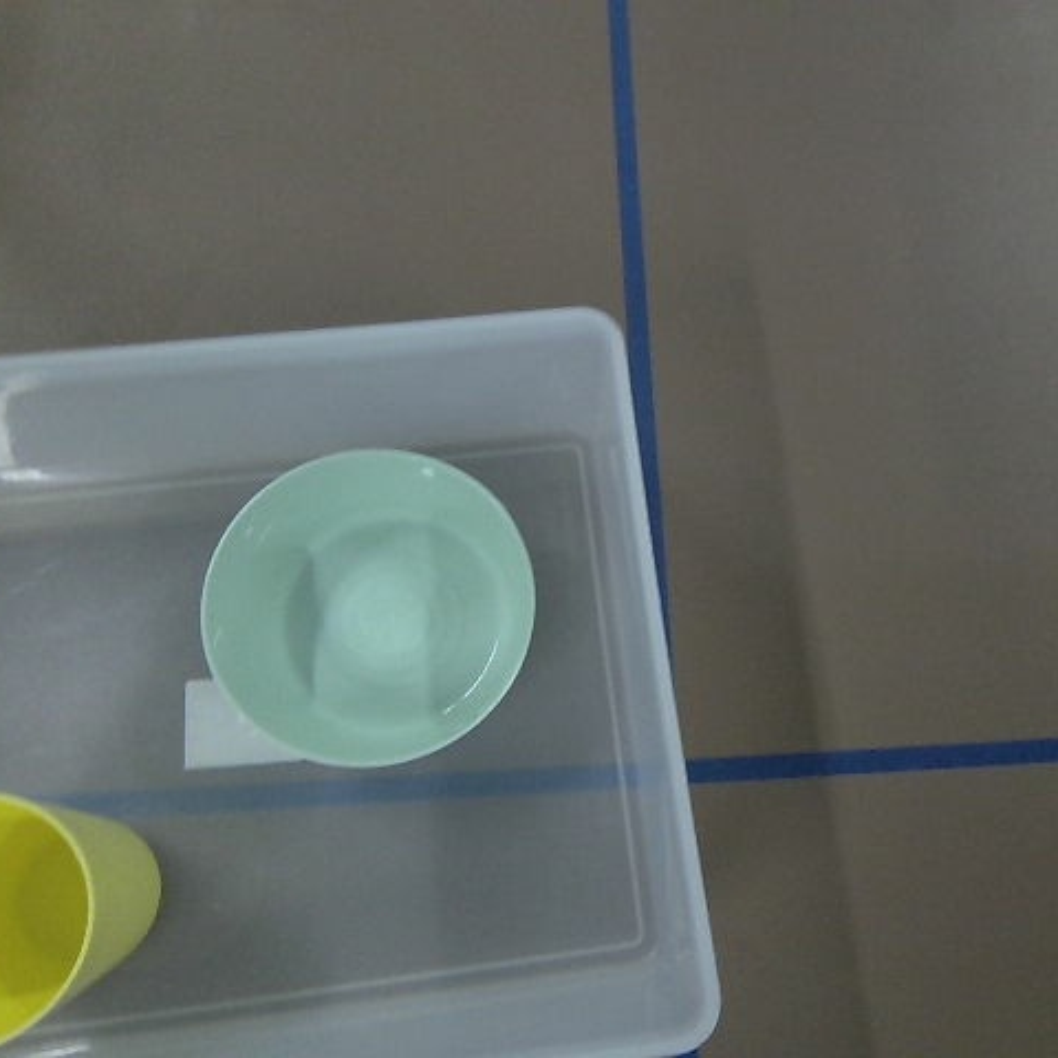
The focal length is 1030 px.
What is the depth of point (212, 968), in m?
0.38
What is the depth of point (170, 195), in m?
0.46
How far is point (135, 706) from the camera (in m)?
0.40
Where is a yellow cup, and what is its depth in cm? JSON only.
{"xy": [67, 882], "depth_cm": 38.4}
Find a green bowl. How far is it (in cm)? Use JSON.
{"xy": [371, 585], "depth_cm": 42.3}
